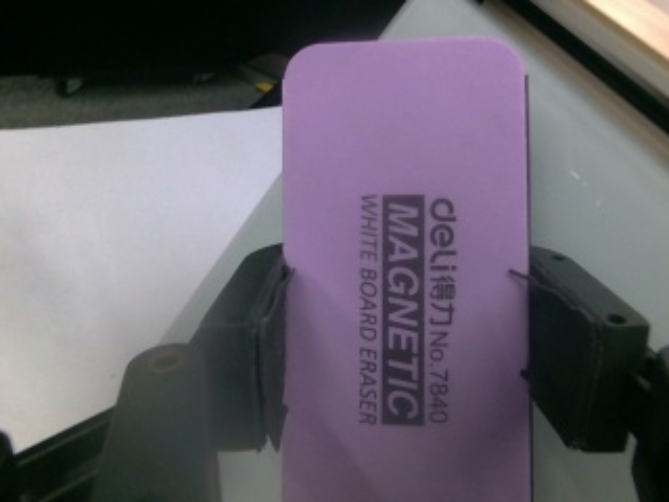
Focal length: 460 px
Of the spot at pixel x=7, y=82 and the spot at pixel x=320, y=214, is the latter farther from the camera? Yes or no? No.
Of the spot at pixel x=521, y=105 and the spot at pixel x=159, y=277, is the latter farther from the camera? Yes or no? Yes.
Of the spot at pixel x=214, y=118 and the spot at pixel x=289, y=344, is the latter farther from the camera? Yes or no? No.
